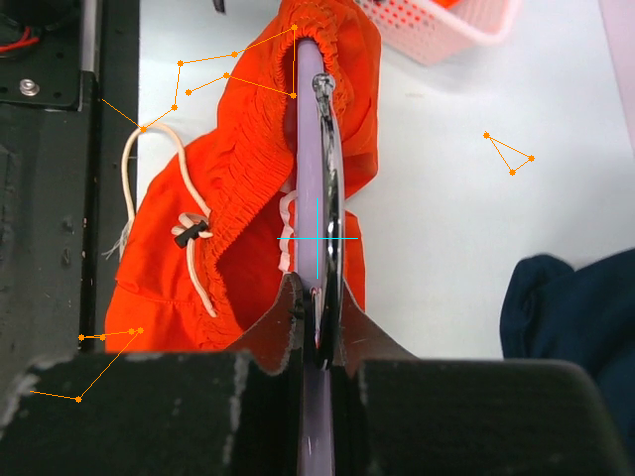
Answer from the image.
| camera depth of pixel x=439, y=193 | 18 in. |
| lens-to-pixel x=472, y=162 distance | 19 in. |
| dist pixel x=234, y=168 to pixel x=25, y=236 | 8 in. |
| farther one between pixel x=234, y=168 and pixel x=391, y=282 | Pixel x=391, y=282. |
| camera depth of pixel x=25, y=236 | 13 in. |
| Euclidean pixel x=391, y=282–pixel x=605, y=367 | 9 in. |
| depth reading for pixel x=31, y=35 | 14 in. |
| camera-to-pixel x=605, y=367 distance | 16 in. |
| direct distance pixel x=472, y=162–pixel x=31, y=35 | 19 in. |
